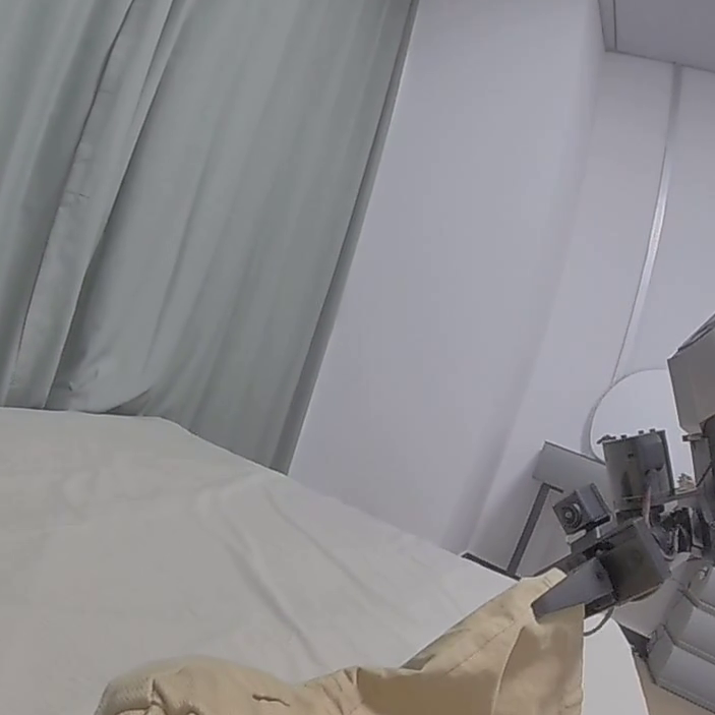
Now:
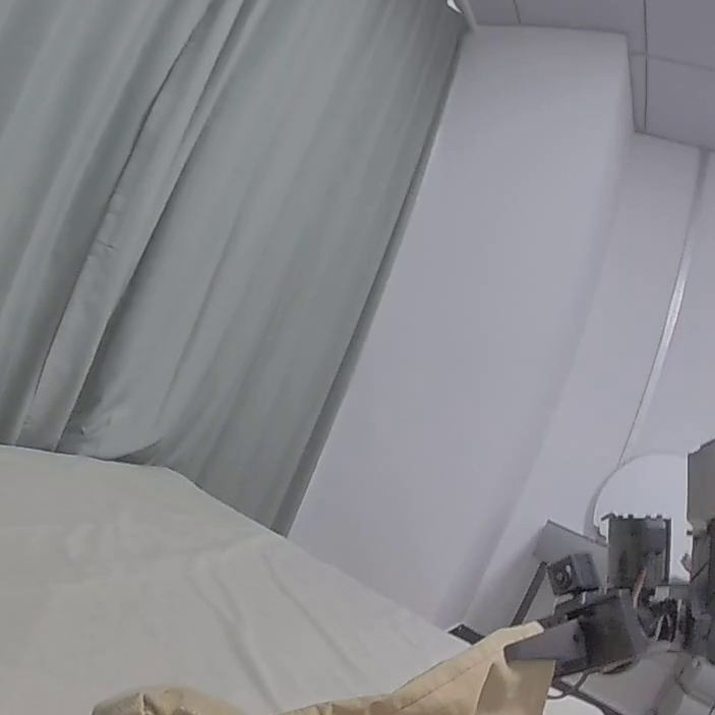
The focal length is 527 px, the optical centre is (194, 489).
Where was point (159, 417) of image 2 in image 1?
[146, 366]
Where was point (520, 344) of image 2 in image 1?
[504, 267]
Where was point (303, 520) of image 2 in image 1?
[301, 455]
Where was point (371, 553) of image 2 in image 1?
[371, 489]
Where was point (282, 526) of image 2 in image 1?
[281, 463]
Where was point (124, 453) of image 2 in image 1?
[114, 404]
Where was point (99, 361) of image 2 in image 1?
[80, 314]
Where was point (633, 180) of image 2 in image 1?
[606, 99]
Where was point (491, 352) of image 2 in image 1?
[476, 277]
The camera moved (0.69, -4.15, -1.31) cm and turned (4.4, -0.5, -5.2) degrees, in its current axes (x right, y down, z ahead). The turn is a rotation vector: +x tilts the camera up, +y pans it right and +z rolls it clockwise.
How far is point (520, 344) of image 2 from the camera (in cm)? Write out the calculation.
In image 1: (504, 267)
Lens distortion: too large to triangulate
Depth ~ 187.1 cm
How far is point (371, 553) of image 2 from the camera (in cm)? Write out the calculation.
In image 1: (371, 489)
Lens distortion: small
With the camera's turn undone = (371, 489) rotated by (-4.4, 0.5, 5.2) degrees = (374, 546)
Shift in y = 546 - 553 = -7 px, too small to triangulate
Depth ~ 215.7 cm
